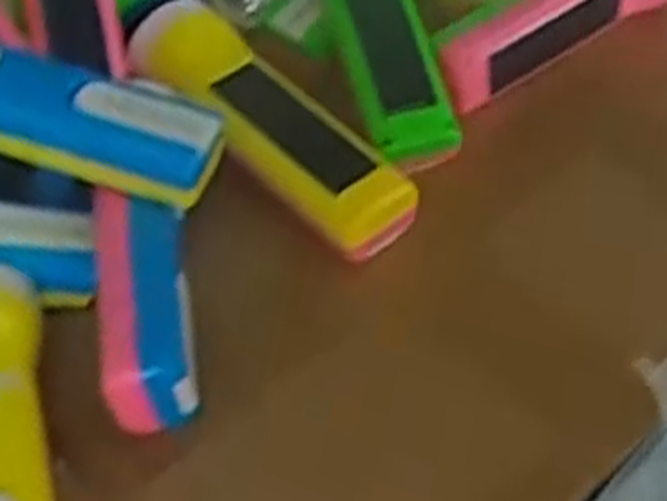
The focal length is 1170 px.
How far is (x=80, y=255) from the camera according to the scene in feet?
1.62

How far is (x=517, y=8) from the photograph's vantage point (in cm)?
58.0

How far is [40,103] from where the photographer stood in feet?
1.58

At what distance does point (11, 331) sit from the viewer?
46.2 cm

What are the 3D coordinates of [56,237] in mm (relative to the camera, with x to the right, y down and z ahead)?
(-115, -5, 493)

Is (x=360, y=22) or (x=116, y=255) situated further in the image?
(x=360, y=22)

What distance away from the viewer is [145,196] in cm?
49.3

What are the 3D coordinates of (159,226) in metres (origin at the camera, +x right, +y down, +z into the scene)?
(-0.073, -0.010, 0.497)

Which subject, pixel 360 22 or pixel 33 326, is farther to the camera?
pixel 360 22

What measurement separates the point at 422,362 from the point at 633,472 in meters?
0.12

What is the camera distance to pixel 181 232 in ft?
1.66

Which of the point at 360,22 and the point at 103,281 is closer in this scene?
the point at 103,281

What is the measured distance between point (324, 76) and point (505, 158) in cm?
9.7

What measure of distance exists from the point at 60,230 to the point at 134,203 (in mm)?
33

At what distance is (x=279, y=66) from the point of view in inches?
22.19

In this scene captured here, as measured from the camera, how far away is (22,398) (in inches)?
17.26

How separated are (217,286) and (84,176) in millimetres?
87

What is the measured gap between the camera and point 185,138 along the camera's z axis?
0.48 metres

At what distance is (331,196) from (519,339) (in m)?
0.10

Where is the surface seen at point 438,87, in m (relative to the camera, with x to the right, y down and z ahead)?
(0.050, -0.077, 0.548)

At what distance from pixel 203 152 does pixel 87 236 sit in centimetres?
6.4
